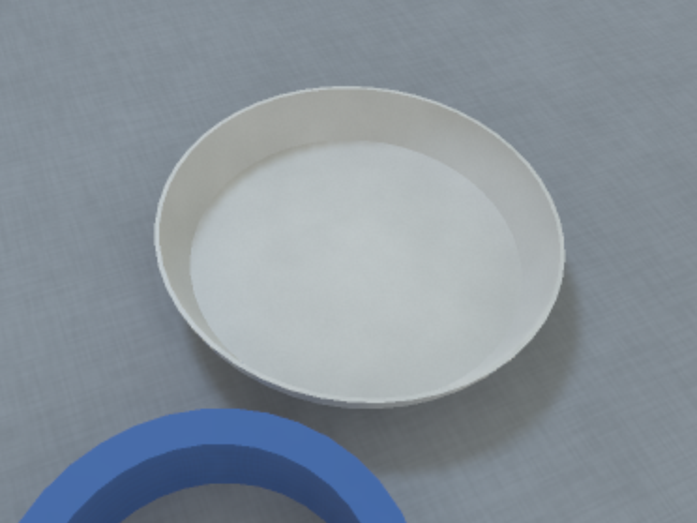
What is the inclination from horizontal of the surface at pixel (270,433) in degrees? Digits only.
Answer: 0
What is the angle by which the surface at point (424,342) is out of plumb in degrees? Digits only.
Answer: 90
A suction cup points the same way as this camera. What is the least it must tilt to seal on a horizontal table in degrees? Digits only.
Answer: 38
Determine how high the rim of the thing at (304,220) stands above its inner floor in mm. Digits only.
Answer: 17
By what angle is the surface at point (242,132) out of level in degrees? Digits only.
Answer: 68
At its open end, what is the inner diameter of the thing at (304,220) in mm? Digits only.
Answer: 120
